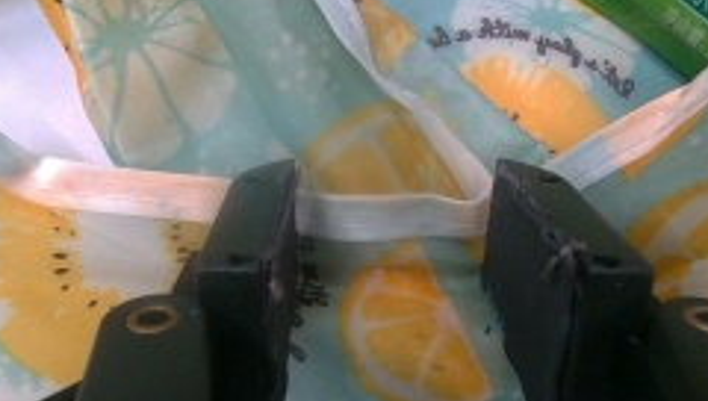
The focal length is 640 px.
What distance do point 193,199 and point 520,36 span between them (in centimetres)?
8.8

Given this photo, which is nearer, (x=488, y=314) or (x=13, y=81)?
(x=488, y=314)

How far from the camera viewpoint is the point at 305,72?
0.113 m

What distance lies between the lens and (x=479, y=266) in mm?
109

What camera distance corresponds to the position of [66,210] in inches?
4.23

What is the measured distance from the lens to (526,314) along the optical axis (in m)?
0.087

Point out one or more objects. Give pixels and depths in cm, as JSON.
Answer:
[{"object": "pale hem strip", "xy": [384, 213], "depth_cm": 10.5}]

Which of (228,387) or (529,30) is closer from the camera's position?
(228,387)

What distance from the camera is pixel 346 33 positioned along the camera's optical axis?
113 mm

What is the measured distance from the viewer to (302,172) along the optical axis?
11.6 centimetres

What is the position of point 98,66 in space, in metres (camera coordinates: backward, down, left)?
(-0.117, -0.025, 0.047)

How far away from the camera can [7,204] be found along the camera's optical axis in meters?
0.109

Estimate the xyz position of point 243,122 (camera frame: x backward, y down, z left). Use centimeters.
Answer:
(-12.0, -1.5, 2.1)

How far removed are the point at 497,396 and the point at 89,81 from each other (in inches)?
3.54

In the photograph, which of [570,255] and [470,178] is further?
[470,178]

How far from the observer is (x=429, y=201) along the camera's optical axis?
0.106 metres

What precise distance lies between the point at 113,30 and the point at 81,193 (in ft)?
0.105
